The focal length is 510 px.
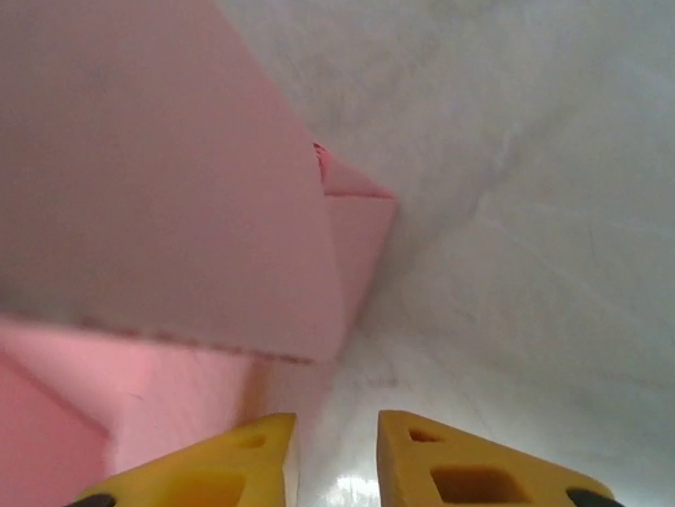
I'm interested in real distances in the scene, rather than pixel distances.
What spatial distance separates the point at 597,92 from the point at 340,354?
3.06 inches

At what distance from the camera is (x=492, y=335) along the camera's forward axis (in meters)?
0.108

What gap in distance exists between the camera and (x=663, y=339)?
3.74 inches

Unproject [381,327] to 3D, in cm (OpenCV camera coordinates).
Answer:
(1.0, 1.7, 11.8)

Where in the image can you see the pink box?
(115,169)

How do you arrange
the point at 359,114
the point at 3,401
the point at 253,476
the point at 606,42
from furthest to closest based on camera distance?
1. the point at 3,401
2. the point at 359,114
3. the point at 606,42
4. the point at 253,476

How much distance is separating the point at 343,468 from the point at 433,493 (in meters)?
0.068

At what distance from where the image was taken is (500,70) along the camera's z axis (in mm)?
103

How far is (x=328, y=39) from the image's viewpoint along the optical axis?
4.63 inches

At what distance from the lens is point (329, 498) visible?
0.128 m

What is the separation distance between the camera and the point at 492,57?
10.3 centimetres

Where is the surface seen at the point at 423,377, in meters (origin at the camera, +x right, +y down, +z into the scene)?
(0.019, 0.028, 0.115)

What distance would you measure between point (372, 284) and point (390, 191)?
22 mm

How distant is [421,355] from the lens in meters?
0.115

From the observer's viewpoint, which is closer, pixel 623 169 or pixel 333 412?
pixel 623 169

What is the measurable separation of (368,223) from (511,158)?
0.032 metres

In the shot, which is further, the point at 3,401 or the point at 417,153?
the point at 3,401

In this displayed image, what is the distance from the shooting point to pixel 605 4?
9.4cm
